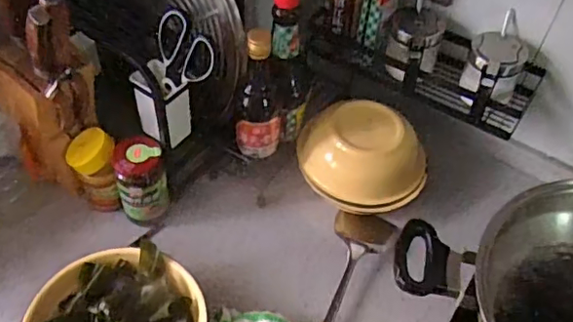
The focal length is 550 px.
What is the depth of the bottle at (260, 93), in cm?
73.6
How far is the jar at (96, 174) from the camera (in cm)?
78.4
